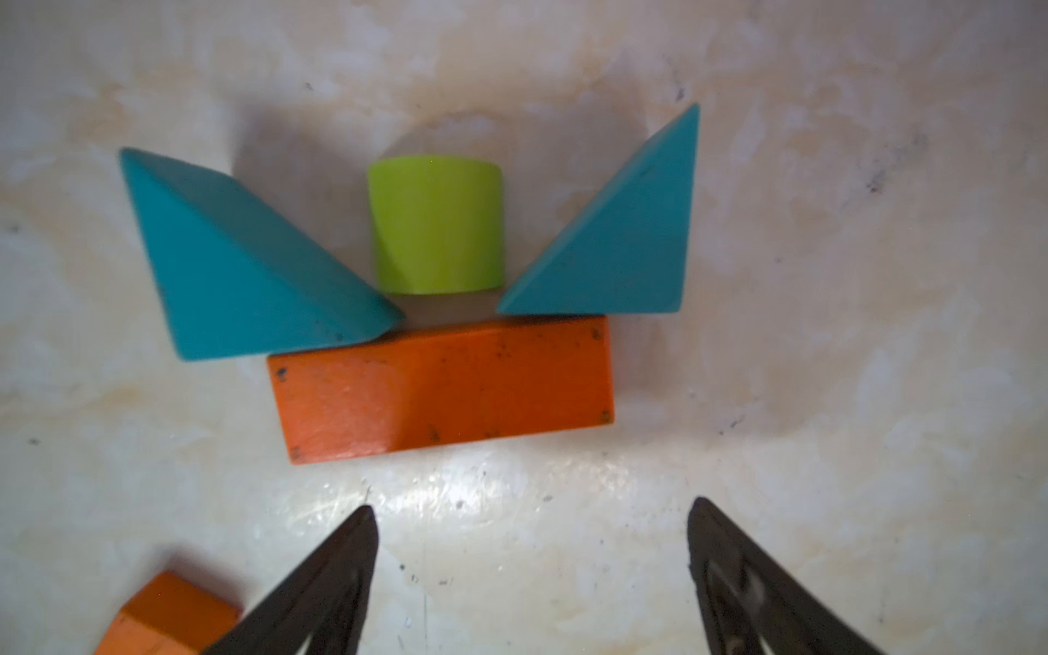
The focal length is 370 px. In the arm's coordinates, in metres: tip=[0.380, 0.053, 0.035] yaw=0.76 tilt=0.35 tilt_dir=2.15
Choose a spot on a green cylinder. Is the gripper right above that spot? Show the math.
Green cylinder: at (435, 224)
Where the gripper would land: (520, 482)
Error right in the image ≈ -0.023 m
Error up in the image ≈ 0.073 m
Image right, in the arm's axes = (cos(yaw), sin(yaw)) = (cos(0.76), sin(0.76)) = (0.725, 0.689)
Image up, in the arm's axes = (-sin(yaw), cos(yaw)) = (-0.689, 0.725)
Move = error right × image right + error up × image up = -0.023 × (0.725, 0.689) + 0.073 × (-0.689, 0.725) = (-0.067, 0.037) m
Goal = tip + move = (0.380, 0.053) + (-0.067, 0.037) = (0.313, 0.090) m
Length of the move = √((-0.067)² + 0.037²) = 0.077 m
Lined up (within 0.02 m)? 0.077 ≥ 0.02, so no
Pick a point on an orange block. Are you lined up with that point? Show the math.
Orange block: at (442, 389)
Where the gripper would land: (520, 482)
Error right in the image ≈ -0.022 m
Error up in the image ≈ 0.033 m
Image right, in the arm's axes = (cos(yaw), sin(yaw)) = (cos(0.76), sin(0.76)) = (0.725, 0.689)
Image up, in the arm's axes = (-sin(yaw), cos(yaw)) = (-0.689, 0.725)
Move = error right × image right + error up × image up = -0.022 × (0.725, 0.689) + 0.033 × (-0.689, 0.725) = (-0.039, 0.009) m
Goal = tip + move = (0.380, 0.053) + (-0.039, 0.009) = (0.341, 0.062) m
Length of the move = √((-0.039)² + 0.009²) = 0.040 m
Lined up (within 0.02 m)? 0.040 ≥ 0.02, so no
